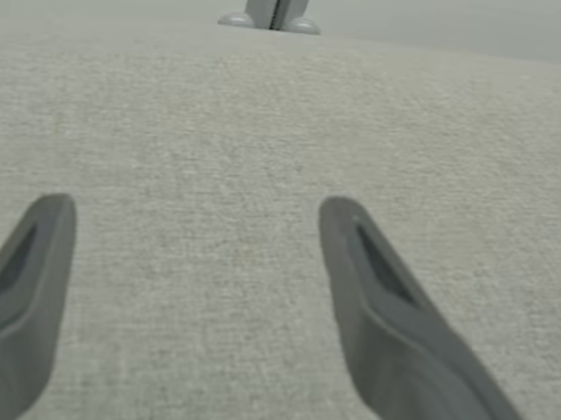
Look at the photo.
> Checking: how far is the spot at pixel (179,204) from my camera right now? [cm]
The spot at pixel (179,204) sits about 19.9 centimetres away.
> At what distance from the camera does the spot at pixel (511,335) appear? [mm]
Estimated at 192 millimetres.
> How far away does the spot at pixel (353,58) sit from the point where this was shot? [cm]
Close to 33.3 centimetres.
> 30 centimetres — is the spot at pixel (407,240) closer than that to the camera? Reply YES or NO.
YES
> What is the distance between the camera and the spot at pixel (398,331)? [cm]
It's roughly 7.9 centimetres from the lens.
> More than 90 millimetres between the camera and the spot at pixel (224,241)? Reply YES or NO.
YES
